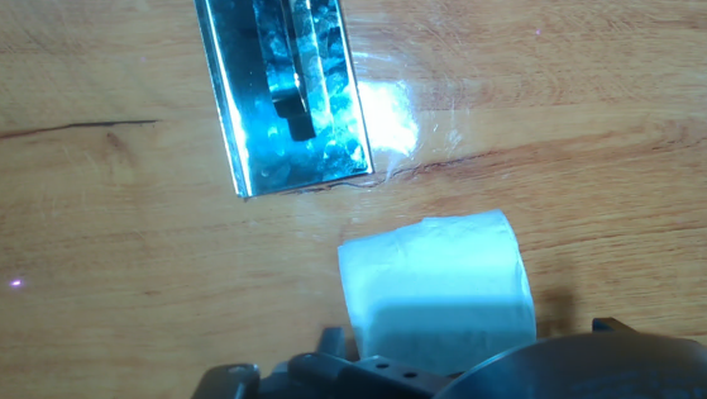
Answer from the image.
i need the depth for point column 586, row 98 0.421 m
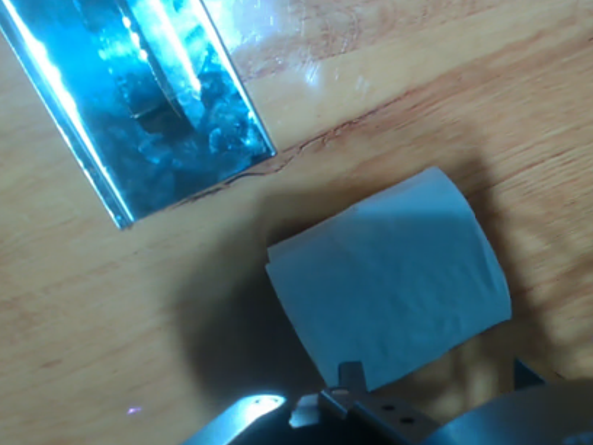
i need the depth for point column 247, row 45 0.388 m
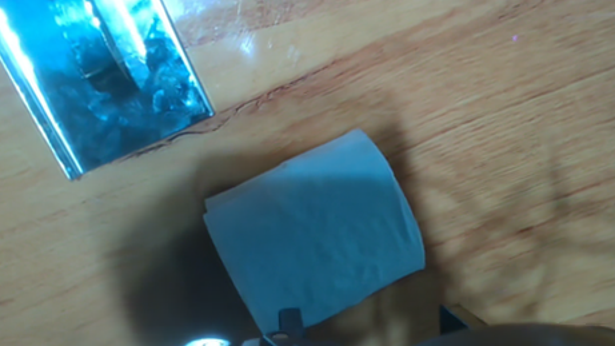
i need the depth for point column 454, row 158 0.441 m
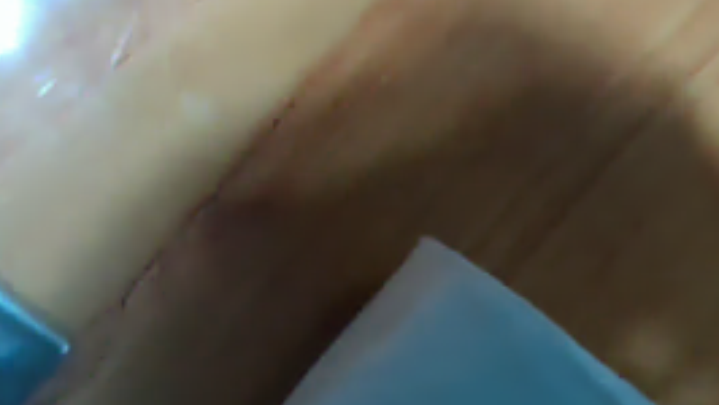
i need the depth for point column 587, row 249 0.337 m
